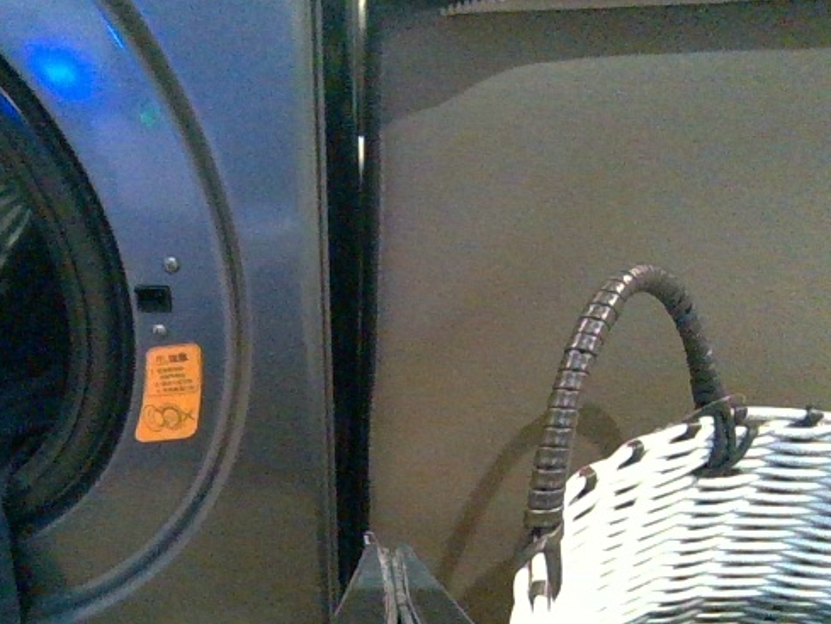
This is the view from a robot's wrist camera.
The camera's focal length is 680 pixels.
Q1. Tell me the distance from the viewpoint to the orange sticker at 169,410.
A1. about 38.8 cm

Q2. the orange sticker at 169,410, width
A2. about 3.2 cm

